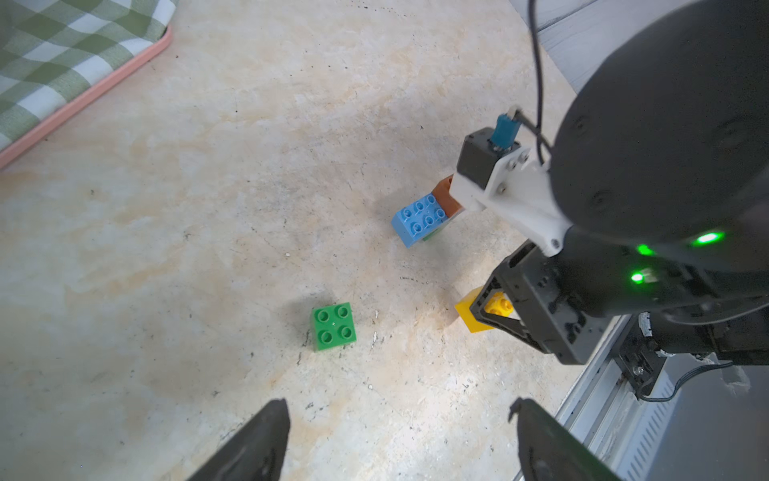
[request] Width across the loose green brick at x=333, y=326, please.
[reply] 3.5 cm
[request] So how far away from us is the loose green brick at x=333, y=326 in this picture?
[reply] 21.9 cm
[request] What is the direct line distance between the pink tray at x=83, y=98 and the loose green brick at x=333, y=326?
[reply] 28.1 cm
